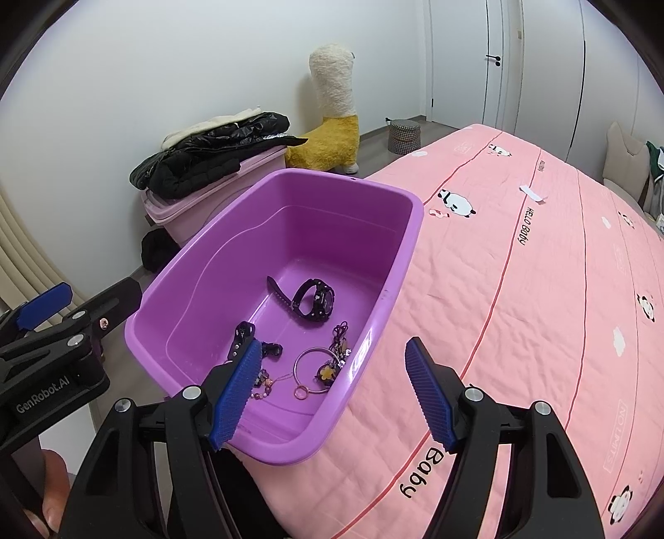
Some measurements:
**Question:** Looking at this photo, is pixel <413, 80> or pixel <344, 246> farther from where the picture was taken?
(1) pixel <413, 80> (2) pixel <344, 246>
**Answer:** 1

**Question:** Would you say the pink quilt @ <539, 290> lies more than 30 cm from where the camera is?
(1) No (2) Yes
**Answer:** 2

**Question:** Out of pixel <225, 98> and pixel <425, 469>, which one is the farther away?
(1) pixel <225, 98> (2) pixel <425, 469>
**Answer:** 1

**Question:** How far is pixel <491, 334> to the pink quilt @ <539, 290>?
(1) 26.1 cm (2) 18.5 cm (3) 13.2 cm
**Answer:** 2

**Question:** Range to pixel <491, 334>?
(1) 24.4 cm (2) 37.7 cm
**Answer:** 2

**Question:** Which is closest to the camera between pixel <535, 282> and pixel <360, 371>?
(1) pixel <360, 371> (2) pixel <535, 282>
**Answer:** 1

